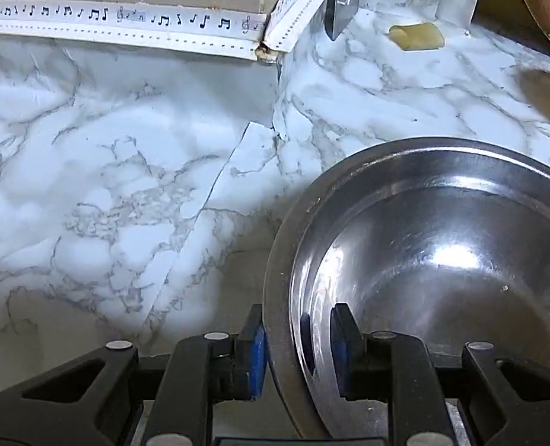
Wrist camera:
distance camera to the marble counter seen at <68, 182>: 25.3 centimeters
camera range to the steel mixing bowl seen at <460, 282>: 20.6 centimeters
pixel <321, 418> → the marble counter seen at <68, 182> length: 21.3 centimeters
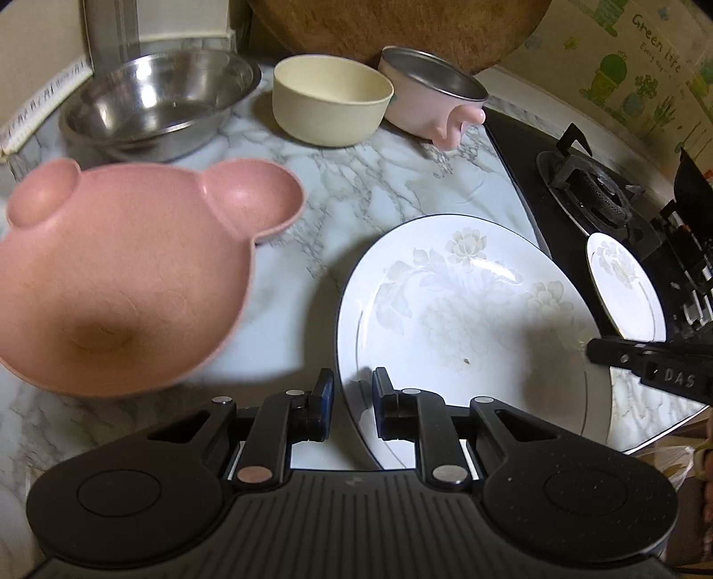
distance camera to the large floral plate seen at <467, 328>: 20.9 centimeters
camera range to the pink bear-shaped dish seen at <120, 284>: 17.3 centimeters
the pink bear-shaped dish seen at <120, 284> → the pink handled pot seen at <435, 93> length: 30.4 centimeters
